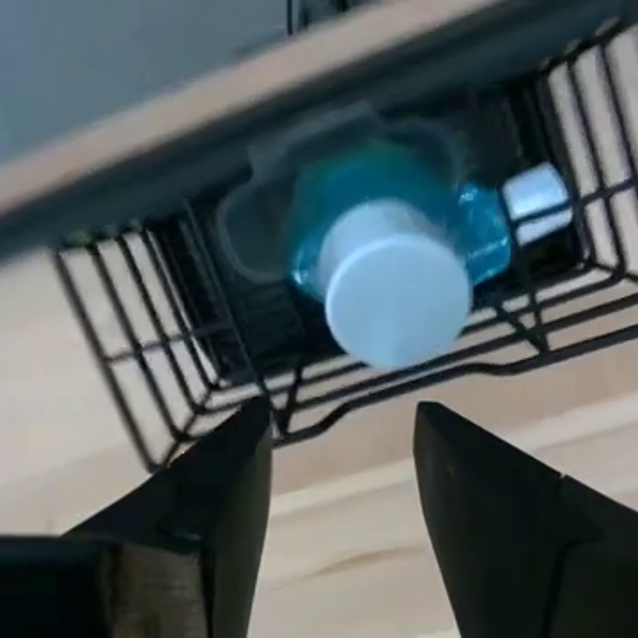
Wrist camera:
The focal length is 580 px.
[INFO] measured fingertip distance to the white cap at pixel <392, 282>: 3.5 cm.
